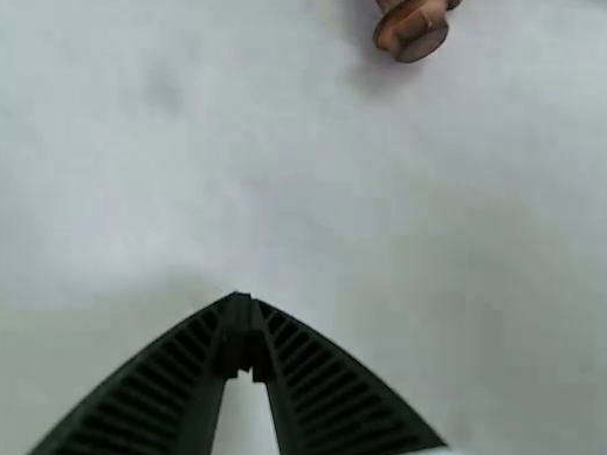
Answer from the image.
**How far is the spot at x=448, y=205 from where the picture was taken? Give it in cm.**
I'd say 15 cm.

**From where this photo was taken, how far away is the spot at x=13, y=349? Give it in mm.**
Approximately 142 mm.

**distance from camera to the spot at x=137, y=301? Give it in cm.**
Looks like 14 cm.

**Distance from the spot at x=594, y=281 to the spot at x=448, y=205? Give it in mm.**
It comes to 42 mm.

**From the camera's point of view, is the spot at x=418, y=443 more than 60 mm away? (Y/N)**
Y

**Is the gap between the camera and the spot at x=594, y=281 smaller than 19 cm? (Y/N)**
Y

